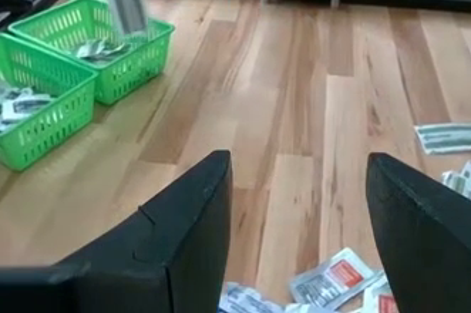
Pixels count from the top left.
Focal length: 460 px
grip width for the white packet at 326,285:
32 mm.
Euclidean distance the green-and-white strip packet at 456,137 to the white packet at 326,285:
222 mm.
